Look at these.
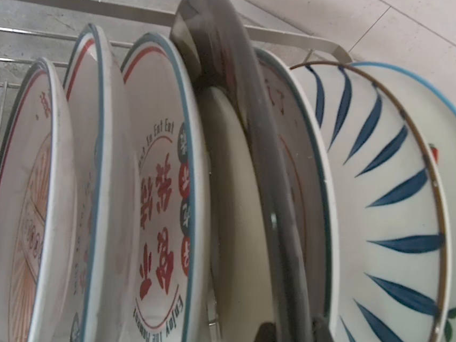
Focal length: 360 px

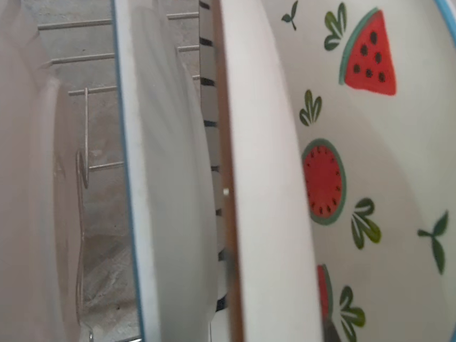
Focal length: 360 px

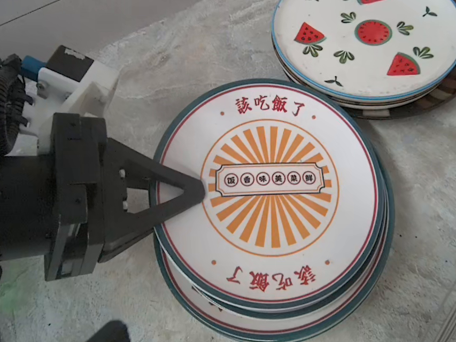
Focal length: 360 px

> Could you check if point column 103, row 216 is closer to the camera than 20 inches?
Yes.
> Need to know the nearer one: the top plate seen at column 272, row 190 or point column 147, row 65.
The top plate seen at column 272, row 190.
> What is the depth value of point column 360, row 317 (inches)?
10.9 inches.
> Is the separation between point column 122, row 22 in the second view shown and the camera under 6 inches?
Yes.
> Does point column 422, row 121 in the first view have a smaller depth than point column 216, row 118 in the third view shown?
Yes.
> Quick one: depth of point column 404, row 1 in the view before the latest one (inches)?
4.1 inches.
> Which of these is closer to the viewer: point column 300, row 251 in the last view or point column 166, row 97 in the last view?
Point column 300, row 251 in the last view.
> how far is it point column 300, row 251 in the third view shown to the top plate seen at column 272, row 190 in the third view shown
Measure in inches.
2.0 inches.
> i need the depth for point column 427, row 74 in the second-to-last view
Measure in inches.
4.0 inches.
